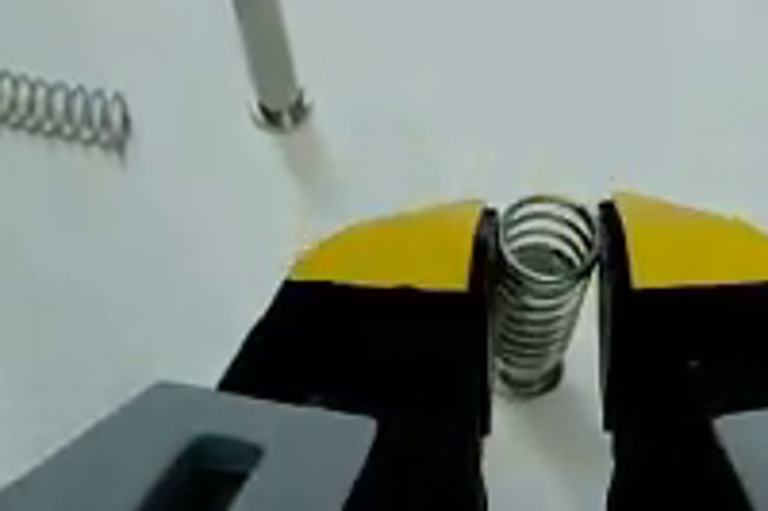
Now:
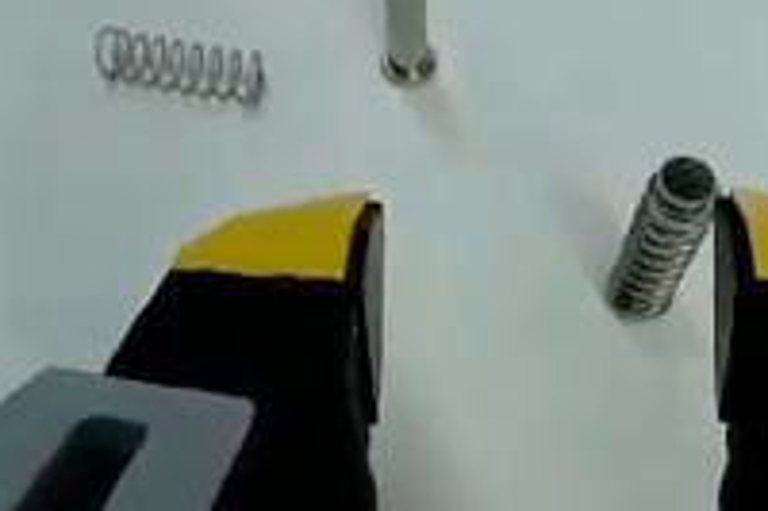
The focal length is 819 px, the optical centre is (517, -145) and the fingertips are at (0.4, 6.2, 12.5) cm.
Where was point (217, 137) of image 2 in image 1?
[88, 184]
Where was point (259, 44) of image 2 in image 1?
[123, 84]
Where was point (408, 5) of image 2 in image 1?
[270, 47]
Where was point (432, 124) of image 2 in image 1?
[302, 173]
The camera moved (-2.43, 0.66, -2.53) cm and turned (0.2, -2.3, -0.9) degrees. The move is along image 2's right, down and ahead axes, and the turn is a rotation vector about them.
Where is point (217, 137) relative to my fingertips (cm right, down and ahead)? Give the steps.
Same point in image 1: (88, 184)
Lens distortion: too large to triangulate
Depth by eye ~ 20.9 cm
Right of the camera ~ -8.4 cm
Down from the camera ~ 7.9 cm
From the fingertips = (right, down, depth) - fingertips = (-8.4, 7.9, 20.9) - (0.4, 6.2, 12.5) = (-8.8, 1.7, 8.4) cm
Between the fingers? no
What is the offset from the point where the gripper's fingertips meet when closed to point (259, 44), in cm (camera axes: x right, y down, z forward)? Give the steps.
Same point in image 1: (123, 84)
Lens distortion: too large to triangulate
Depth by eye ~ 23.9 cm
Right of the camera ~ -8.0 cm
Down from the camera ~ 5.8 cm
From the fingertips = (right, down, depth) - fingertips = (-8.0, 5.8, 23.9) - (0.4, 6.2, 12.5) = (-8.4, -0.4, 11.4) cm
Between the fingers? no
